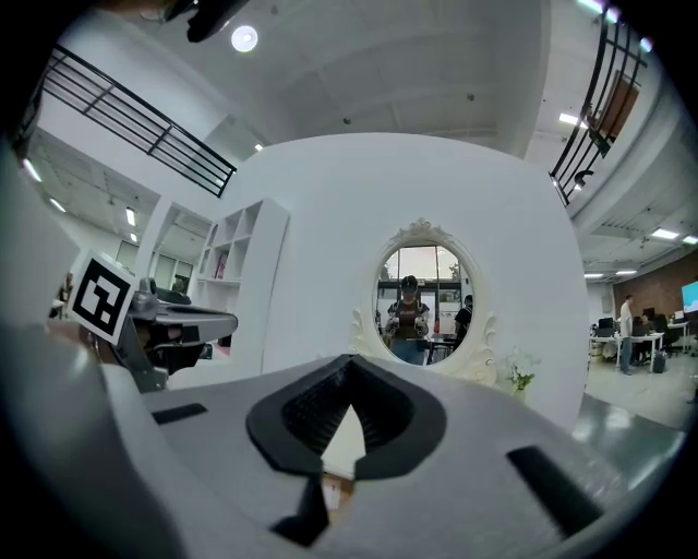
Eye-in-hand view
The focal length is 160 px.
Question: At what distance from the camera does the spot at (409, 322) appear, in cm? Round it. Spell it out.
Answer: seventy-two centimetres

Question: What distance is the spot at (380, 378) from the camera at, in cm? Round it. Spell it out.
Answer: eight centimetres

Question: Now find how far the spot at (409, 322) is from the spot at (380, 378). Answer in cm. Round it. Spell it out.
Answer: seventy-one centimetres

Question: i need the depth for the spot at (481, 264)
Answer in cm. Round it. Spell it out.
Answer: sixty-one centimetres

Question: distance from camera to the spot at (216, 360), in cm? Round it. Spell it out.
Answer: seventy-five centimetres

